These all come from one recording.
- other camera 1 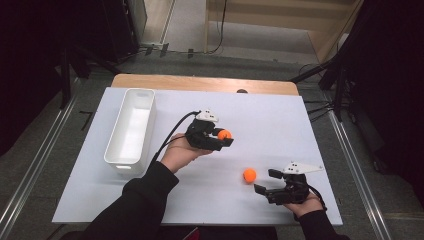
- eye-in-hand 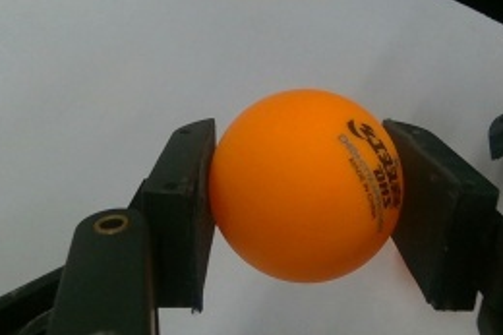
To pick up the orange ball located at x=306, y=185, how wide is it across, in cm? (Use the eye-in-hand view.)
Around 4.0 cm across.
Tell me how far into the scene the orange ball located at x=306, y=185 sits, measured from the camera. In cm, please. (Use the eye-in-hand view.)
8.0 cm from the camera.
